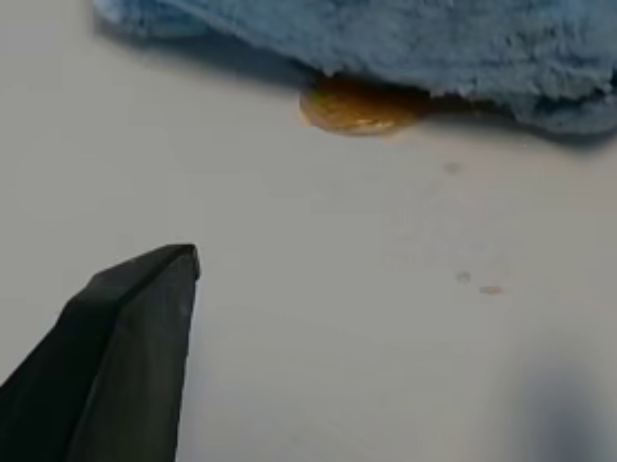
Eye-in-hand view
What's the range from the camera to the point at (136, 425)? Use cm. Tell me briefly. Close to 9.9 centimetres.
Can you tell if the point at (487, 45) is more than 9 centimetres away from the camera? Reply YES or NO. YES
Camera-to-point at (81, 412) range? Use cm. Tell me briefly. Approximately 8.6 centimetres.
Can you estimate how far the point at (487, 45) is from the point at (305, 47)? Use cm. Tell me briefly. My estimate is 4.5 centimetres.
